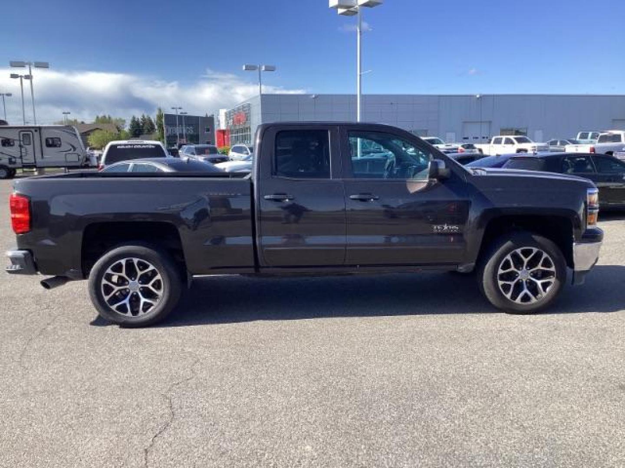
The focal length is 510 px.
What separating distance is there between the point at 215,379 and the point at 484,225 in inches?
116

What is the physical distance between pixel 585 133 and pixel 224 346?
45407mm

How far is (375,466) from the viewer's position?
2.75 m

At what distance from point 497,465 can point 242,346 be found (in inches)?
92.7

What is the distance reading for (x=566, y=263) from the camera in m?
5.32

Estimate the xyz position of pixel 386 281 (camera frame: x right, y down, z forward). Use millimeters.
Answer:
(958, 615, 6598)

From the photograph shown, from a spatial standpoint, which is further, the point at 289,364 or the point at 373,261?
the point at 373,261

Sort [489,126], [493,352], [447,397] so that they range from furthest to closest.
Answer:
[489,126]
[493,352]
[447,397]

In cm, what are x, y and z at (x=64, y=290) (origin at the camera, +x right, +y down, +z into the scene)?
(-308, 71, 633)

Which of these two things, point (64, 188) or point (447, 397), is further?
point (64, 188)

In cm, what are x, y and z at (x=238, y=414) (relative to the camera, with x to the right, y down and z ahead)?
(-48, 117, 331)

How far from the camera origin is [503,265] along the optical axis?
5.14 m

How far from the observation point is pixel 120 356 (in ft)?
14.1

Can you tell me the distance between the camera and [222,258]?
4.99 m

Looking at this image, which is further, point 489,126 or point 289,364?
point 489,126

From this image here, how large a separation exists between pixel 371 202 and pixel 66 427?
313cm

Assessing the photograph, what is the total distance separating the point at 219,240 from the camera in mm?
4930

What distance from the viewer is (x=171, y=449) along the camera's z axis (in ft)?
9.66

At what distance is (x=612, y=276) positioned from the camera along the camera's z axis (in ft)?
21.6

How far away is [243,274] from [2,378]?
2.19 meters

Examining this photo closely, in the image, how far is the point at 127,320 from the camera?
4941mm

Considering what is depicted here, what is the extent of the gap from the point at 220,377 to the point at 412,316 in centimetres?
219

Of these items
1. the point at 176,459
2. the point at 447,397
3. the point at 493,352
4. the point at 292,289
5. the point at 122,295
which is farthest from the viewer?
the point at 292,289
